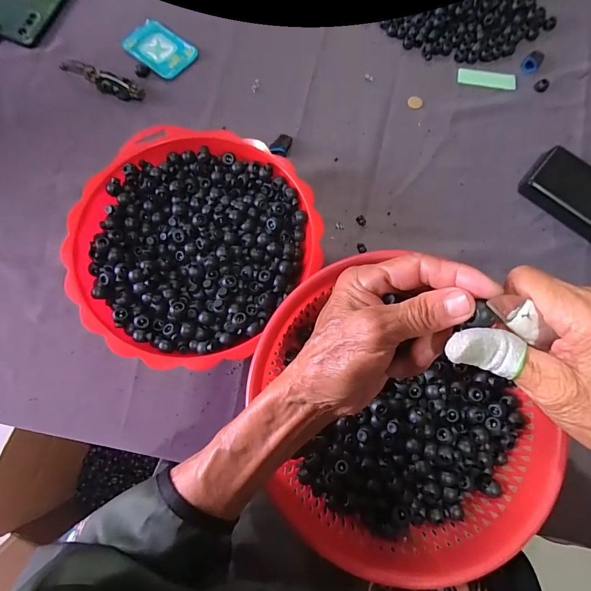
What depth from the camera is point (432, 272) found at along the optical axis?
18.8cm

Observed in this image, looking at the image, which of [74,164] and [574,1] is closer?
[74,164]

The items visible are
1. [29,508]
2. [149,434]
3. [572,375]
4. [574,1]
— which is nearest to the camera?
[572,375]

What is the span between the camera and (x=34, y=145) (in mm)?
438

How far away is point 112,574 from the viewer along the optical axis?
0.207 metres

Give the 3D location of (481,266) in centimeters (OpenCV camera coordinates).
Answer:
(22.0, -3.5, 41.6)

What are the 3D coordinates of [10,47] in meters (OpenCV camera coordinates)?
(-0.390, -0.340, 0.481)

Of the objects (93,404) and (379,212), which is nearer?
(93,404)

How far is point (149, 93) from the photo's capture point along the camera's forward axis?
0.475 m

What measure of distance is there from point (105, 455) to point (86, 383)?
19.93 inches

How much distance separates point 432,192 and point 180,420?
1.322ft

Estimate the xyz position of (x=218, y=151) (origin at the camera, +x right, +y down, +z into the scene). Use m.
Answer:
(-0.084, -0.158, 0.385)

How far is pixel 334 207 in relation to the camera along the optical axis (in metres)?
0.434

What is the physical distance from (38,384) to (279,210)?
318 mm

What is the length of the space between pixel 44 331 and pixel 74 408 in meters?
0.093

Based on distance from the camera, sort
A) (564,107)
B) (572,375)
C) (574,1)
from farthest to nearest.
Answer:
1. (574,1)
2. (564,107)
3. (572,375)

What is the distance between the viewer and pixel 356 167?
1.489 ft

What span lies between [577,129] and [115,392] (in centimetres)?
66.6

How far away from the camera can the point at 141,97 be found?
18.43 inches

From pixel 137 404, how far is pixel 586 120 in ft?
2.255

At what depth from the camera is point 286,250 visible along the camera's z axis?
0.363m

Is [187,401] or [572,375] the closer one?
[572,375]

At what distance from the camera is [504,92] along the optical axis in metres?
0.488
